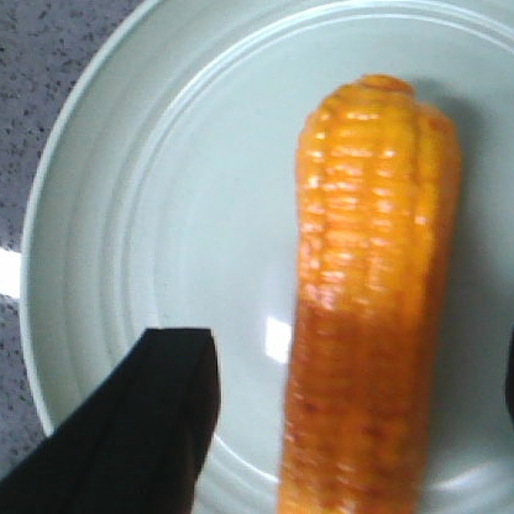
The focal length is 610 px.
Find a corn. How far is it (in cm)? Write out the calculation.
Position in the image: (378, 152)
Opposite edges: (298, 292), (441, 300)
Apparent size = sqrt((441 - 298)**2 + (300 - 292)**2) = 143 px
Physical size ~ 3.5 cm
Depth = focal length * physical size / apparent size = 610 * 3.5 / 143 = 14.9 cm
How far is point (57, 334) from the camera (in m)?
0.188
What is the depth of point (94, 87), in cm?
18.9
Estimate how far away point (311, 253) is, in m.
0.148
